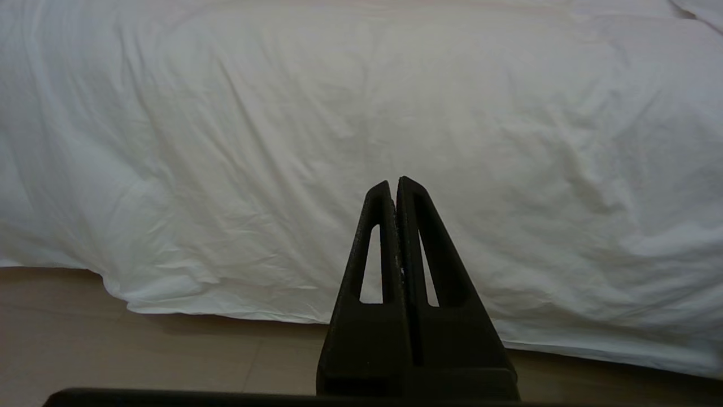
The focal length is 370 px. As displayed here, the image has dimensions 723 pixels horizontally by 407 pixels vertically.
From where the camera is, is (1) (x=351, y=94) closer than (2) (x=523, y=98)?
No

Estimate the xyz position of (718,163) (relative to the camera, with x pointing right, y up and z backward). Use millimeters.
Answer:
(403, 51, -409)

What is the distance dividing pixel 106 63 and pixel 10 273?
73.7 centimetres

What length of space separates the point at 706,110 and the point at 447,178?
29.0 centimetres

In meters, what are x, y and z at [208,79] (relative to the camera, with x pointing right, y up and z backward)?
(-0.203, 0.171, -0.481)

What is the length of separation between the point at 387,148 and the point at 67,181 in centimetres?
49.2

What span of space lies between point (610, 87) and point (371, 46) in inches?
11.58

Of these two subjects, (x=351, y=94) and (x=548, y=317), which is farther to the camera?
(x=548, y=317)

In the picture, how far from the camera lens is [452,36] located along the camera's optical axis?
0.471 m

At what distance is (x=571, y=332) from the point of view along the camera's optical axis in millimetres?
543

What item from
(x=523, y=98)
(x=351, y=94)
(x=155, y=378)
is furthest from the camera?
(x=155, y=378)

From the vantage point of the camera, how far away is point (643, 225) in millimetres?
448

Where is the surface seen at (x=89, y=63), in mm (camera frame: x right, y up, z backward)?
(-382, 204, -507)

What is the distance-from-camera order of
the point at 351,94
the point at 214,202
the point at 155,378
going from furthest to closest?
1. the point at 155,378
2. the point at 214,202
3. the point at 351,94

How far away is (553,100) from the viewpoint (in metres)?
0.431

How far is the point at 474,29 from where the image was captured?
47.2 cm

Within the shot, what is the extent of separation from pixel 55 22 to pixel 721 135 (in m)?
0.874

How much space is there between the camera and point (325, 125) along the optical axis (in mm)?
473

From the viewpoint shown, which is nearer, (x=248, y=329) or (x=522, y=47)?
(x=522, y=47)

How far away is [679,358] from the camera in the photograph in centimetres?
52.6

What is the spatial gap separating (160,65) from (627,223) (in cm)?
63.8

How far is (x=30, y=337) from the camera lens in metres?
0.782

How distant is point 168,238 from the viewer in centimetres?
56.6
